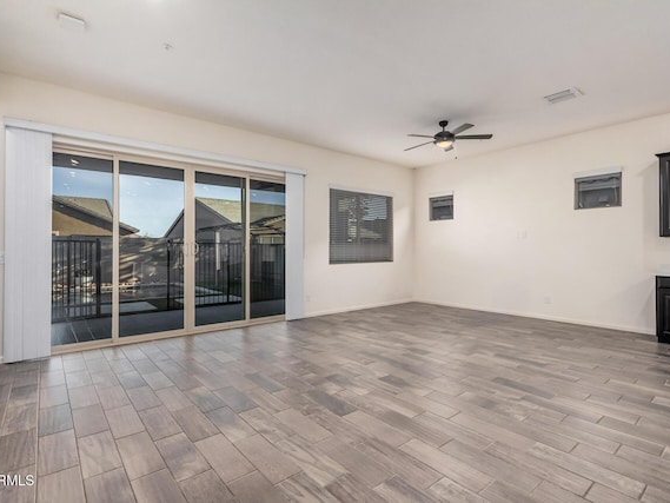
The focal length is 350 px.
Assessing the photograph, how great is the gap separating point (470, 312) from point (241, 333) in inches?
163

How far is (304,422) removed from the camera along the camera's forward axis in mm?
2322

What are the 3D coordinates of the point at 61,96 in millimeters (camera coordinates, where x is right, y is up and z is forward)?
(-3057, 1738, 3790)

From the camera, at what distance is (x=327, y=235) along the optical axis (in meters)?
6.29

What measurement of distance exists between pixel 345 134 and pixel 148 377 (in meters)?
4.27

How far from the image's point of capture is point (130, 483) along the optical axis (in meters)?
1.69

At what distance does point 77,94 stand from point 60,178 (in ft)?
3.19

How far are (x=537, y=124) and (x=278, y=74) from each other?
379cm

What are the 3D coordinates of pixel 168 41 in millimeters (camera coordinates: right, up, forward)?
(-1466, 1848, 3010)

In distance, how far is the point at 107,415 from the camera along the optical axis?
7.86 feet

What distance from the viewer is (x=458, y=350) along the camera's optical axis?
401 centimetres

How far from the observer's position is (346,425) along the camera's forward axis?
228 cm

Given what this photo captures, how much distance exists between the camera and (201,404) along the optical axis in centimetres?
258

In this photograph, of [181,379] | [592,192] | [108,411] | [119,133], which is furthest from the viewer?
[592,192]

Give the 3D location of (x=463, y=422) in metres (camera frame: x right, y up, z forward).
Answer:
(0.86, -1.15, 2.34)

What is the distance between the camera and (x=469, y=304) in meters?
6.90

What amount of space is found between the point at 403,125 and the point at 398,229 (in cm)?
287

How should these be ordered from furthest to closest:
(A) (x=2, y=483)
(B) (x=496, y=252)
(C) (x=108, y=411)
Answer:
1. (B) (x=496, y=252)
2. (C) (x=108, y=411)
3. (A) (x=2, y=483)

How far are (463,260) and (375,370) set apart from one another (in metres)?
4.37

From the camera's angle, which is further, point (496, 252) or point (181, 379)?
point (496, 252)

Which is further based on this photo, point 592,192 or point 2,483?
point 592,192

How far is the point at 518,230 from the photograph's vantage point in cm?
619
